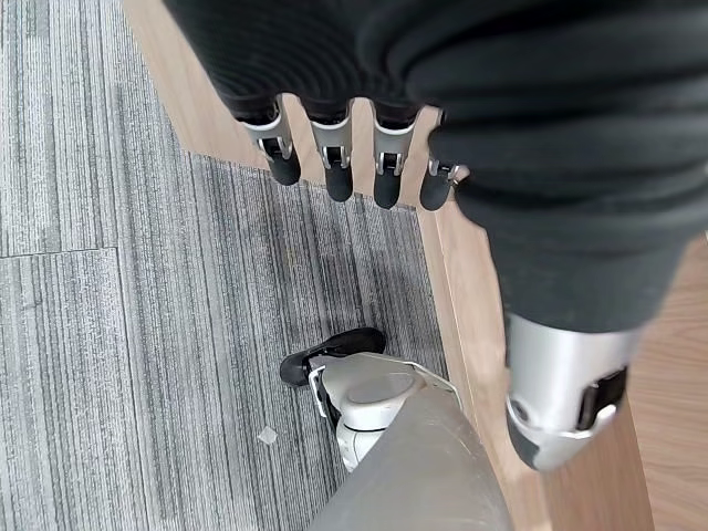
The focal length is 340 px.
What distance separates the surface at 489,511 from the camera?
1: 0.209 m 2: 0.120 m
2
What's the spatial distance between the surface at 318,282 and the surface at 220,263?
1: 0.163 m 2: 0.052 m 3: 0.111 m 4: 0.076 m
1
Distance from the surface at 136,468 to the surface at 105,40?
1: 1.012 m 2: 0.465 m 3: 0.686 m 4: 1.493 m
3
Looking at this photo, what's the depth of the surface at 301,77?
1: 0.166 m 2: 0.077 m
2
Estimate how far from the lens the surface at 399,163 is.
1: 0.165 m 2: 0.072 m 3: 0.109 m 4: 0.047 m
1
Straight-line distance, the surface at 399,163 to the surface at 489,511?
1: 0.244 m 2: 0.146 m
2
